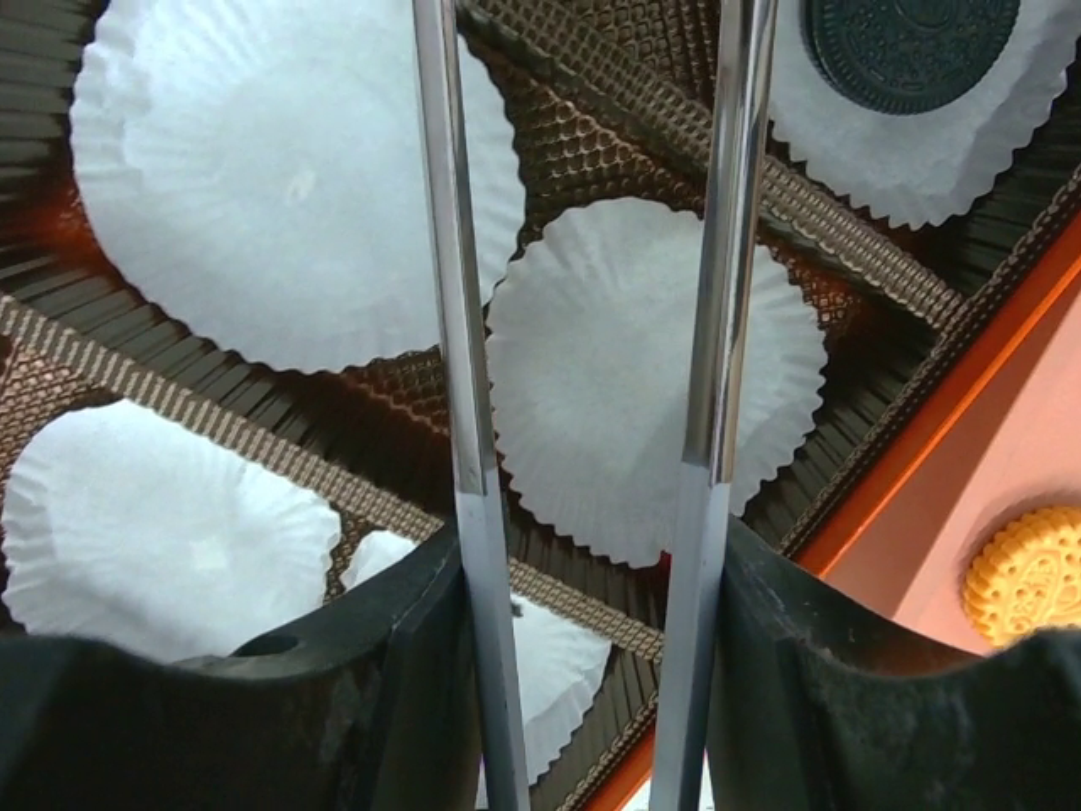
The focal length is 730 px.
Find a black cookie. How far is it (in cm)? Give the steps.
Location: (902, 51)
Endpoints: (811, 57), (997, 57)
Size in pixels = 997 - 811 = 186 px
Physical size ~ 4.2 cm
Depth = focal length * physical size / size in pixels = 730 * 4.2 / 186 = 16.5 cm
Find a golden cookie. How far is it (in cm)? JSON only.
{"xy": [1056, 575], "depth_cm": 20.1}
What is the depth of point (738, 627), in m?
0.092
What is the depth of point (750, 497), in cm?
19.1
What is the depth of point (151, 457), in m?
0.201
